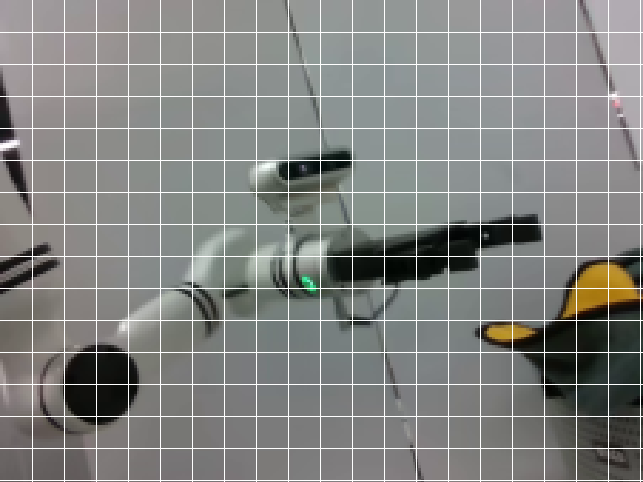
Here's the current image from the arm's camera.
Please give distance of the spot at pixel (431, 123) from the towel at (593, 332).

Roughly 36.9 centimetres

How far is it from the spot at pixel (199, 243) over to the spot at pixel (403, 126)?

Roughly 30.2 centimetres

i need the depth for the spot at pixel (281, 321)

Roughly 77.0 centimetres

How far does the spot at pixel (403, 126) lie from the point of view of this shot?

Roughly 79.3 centimetres

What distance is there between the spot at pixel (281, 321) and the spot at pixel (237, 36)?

Roughly 36.9 centimetres

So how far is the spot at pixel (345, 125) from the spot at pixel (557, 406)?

Roughly 41.6 centimetres

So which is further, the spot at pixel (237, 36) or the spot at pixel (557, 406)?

The spot at pixel (237, 36)

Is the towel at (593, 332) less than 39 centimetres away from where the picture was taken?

No

